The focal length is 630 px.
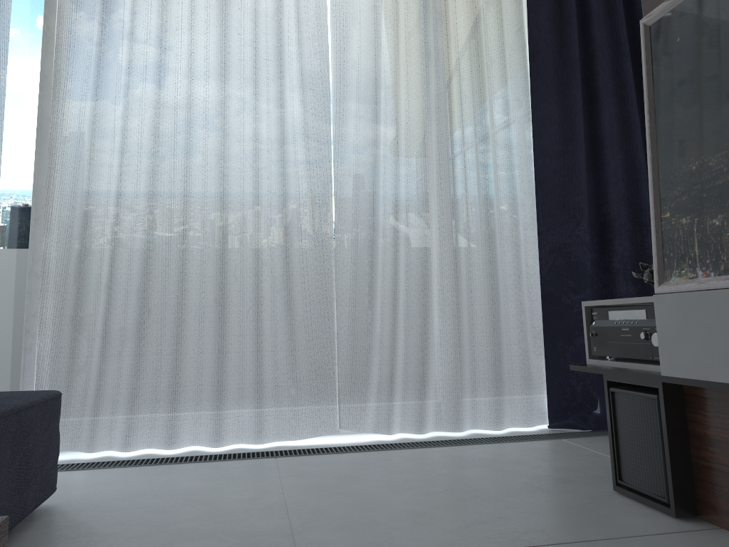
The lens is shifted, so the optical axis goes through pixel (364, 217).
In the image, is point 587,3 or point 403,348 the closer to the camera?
point 403,348

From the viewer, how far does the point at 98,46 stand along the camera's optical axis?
98.1 inches

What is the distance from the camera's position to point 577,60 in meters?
2.88

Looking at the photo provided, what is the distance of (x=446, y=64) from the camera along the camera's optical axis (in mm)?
2811

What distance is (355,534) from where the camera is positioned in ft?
4.52

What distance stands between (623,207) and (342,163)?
1293mm

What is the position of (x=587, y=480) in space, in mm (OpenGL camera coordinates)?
(633, -745, -1783)

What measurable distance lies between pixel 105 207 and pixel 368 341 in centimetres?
117

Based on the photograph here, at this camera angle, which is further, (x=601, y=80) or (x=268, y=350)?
(x=601, y=80)

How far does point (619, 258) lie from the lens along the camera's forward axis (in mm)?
2776

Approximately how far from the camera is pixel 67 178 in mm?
2460

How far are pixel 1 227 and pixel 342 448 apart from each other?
1.60 meters

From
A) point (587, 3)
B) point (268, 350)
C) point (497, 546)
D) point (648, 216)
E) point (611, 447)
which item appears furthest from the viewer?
point (587, 3)

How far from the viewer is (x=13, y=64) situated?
2631 mm

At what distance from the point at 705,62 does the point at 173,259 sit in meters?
1.93

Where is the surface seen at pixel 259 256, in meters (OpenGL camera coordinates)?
(-0.42, -0.15, -2.51)

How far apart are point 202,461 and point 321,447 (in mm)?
444

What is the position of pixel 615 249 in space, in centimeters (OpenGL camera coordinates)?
(111, -14, -278)

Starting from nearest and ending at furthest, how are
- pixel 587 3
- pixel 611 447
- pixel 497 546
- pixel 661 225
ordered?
1. pixel 497 546
2. pixel 661 225
3. pixel 611 447
4. pixel 587 3

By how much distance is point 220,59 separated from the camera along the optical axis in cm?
259

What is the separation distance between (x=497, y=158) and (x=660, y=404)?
1.53 metres

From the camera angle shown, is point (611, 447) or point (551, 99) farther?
point (551, 99)

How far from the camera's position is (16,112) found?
102 inches
